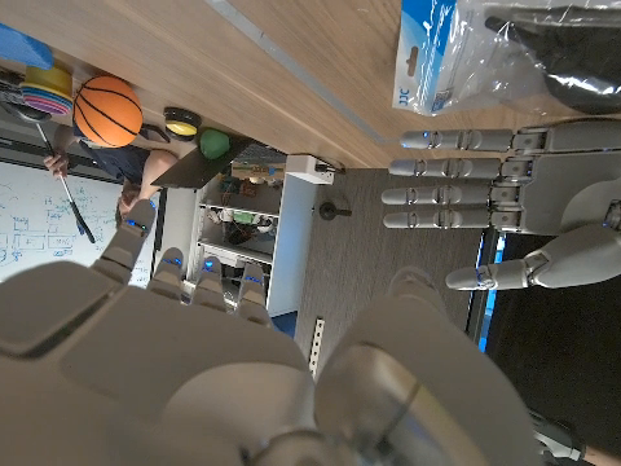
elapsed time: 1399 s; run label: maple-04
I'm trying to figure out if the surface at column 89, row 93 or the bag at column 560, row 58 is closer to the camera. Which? The bag at column 560, row 58.
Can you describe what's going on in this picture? Two grey robotic hands reach into view beside a wooden table in what looks like a lab or office, and the picture is turned sideways. On the table are a small basketball, some colourful items and a clear plastic package, and a person is partly visible beyond it. A whiteboard with writing and a white shelf unit full of things stand in the background.
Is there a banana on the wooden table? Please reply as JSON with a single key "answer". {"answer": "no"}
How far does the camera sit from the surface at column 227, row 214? Roughly 2.224 m.
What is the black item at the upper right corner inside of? A clear plastic bag
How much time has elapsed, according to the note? The elapsed time is 1399 s.
